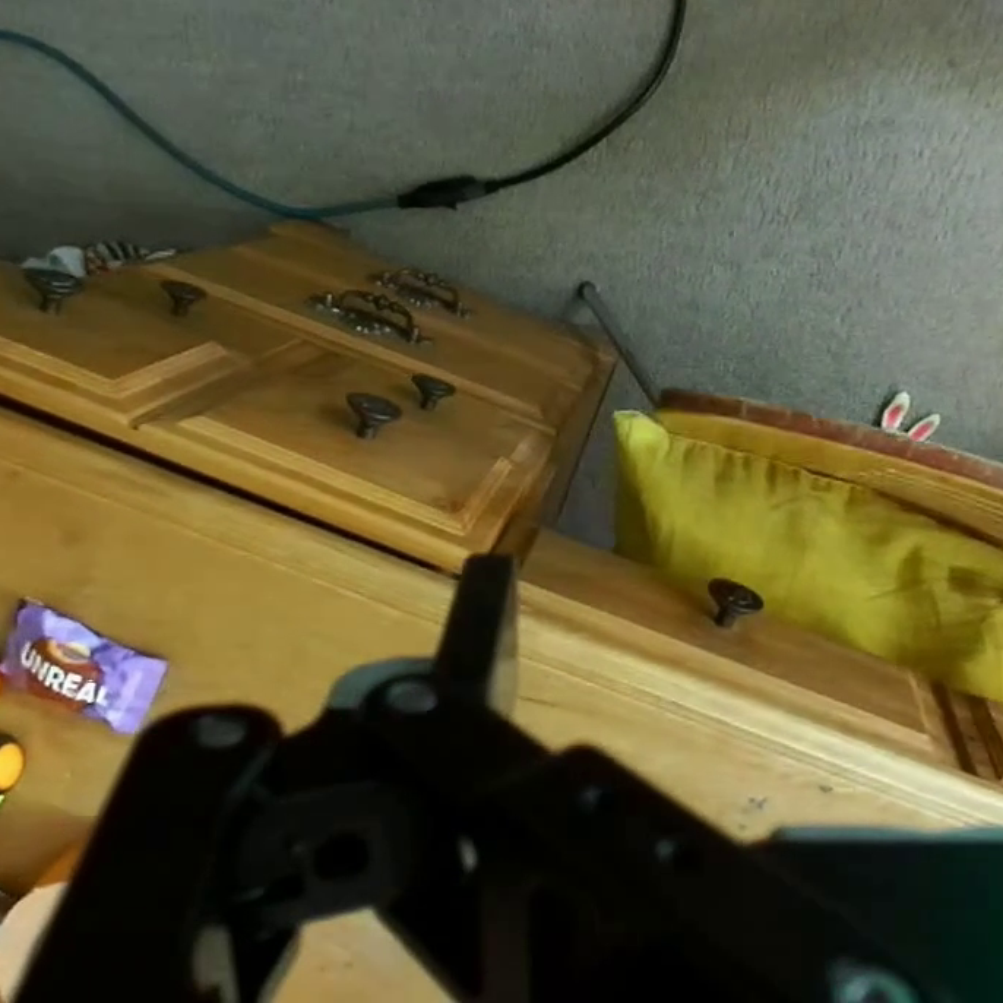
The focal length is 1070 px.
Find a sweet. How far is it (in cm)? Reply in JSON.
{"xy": [82, 667], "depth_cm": 49.5}
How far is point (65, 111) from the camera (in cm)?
117.8
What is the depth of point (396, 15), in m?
1.109
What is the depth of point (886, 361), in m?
1.164
